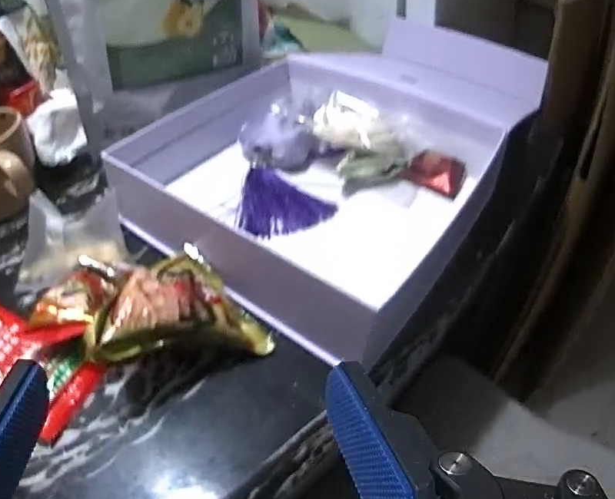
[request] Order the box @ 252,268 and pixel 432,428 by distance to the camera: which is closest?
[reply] box @ 252,268
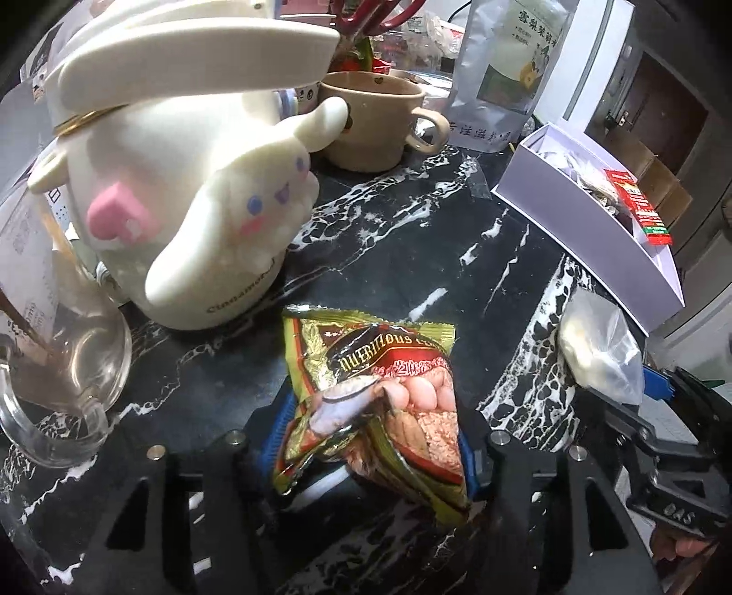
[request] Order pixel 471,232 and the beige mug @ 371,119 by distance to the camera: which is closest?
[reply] beige mug @ 371,119
